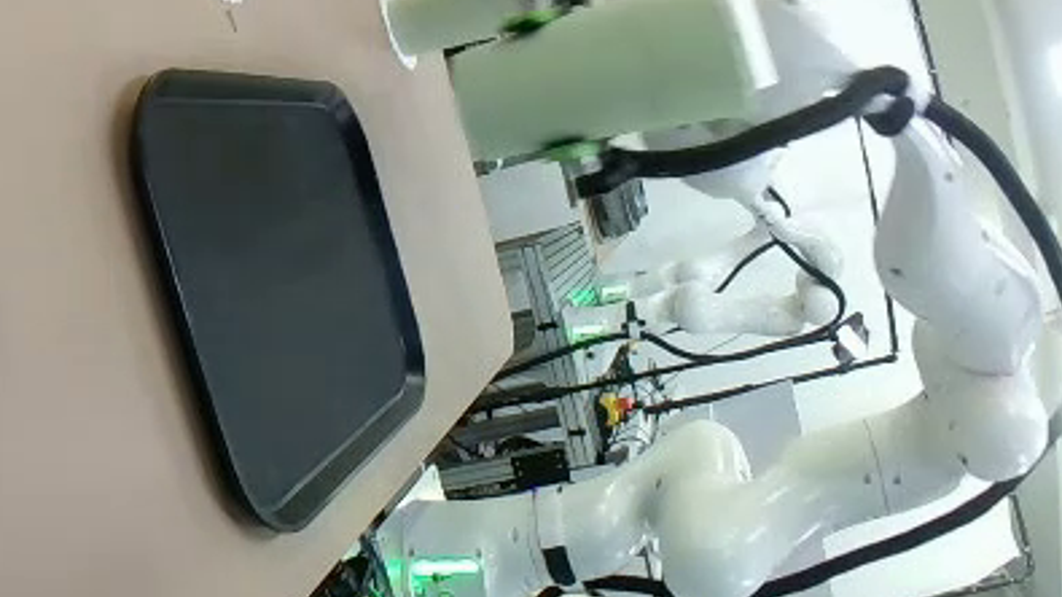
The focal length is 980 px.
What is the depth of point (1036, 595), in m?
3.727
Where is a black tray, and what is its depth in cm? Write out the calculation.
Position in the image: (254, 176)
Edges: (223, 74), (345, 481)
Span in pixels = √((345 - 223)² + (481 - 74)²) = 425 px
Actual span ≈ 26.7 cm
Distance from the camera = focal length · actual span / span in pixels = 980 · 26.7 / 425 = 61.6 cm
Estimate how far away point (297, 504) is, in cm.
55.8
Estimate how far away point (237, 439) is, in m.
0.515
